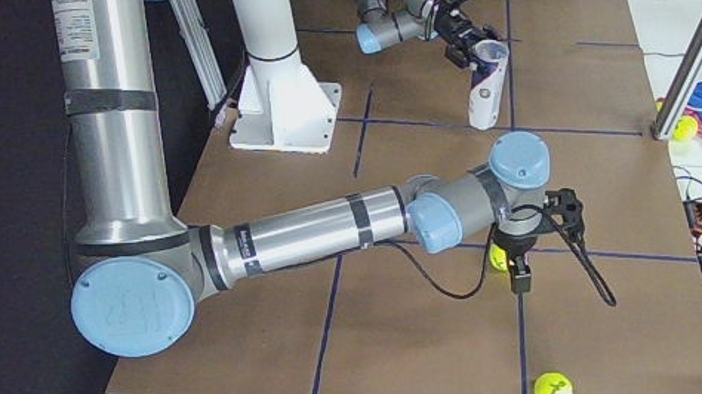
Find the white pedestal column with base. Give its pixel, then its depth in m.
(282, 107), 1.372 m
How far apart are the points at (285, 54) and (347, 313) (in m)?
0.621
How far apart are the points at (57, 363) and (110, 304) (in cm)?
61.0
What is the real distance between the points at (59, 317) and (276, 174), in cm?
56.6
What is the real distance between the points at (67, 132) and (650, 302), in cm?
118.1
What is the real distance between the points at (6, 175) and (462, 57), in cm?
91.3
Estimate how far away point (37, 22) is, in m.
0.880
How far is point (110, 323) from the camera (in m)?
0.578
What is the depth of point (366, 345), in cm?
109.6
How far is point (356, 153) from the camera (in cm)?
140.4
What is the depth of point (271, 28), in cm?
121.0
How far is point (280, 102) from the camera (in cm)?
136.0
